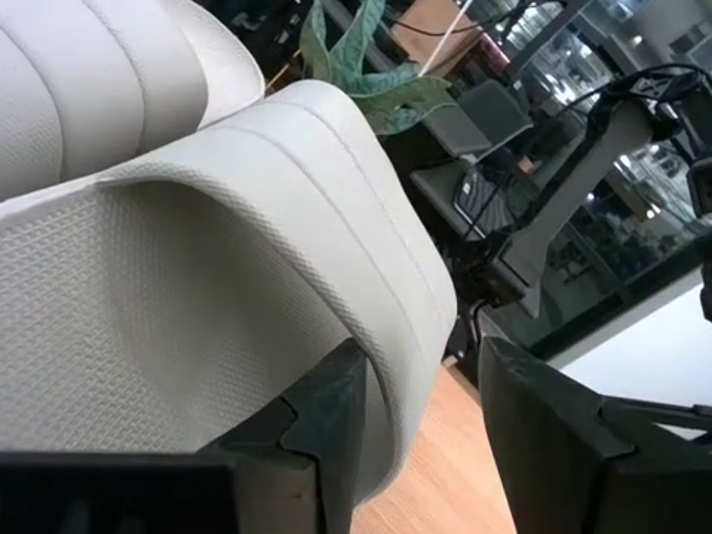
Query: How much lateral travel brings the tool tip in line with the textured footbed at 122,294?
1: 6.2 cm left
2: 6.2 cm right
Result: 1
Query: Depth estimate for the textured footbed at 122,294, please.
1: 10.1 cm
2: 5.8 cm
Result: 1
